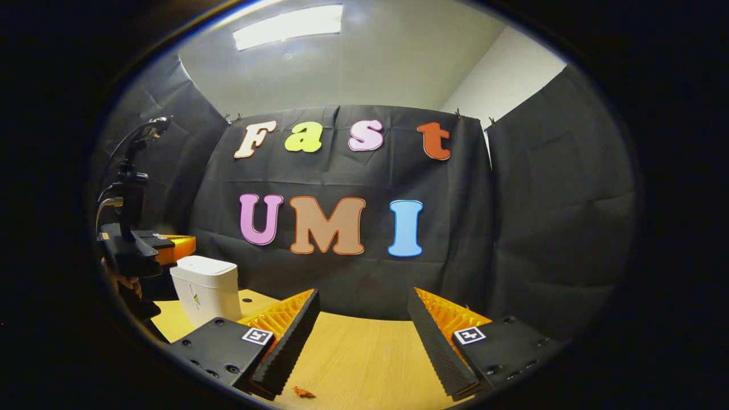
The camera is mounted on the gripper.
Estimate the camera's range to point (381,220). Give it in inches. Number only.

33.6

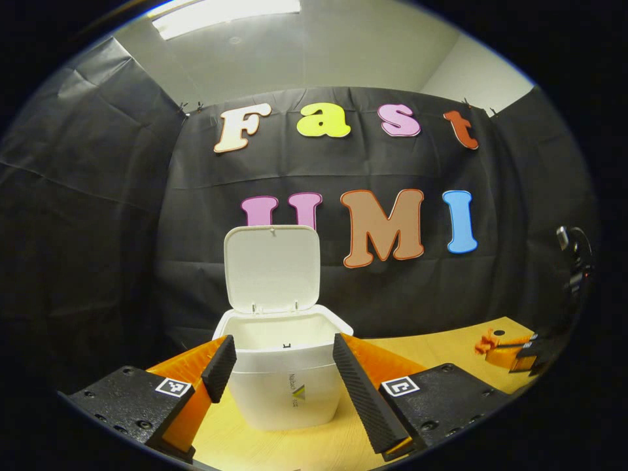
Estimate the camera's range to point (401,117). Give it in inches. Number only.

28.1

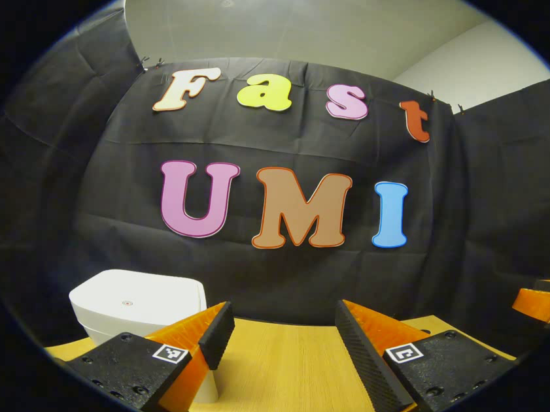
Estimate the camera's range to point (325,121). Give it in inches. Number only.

28.1

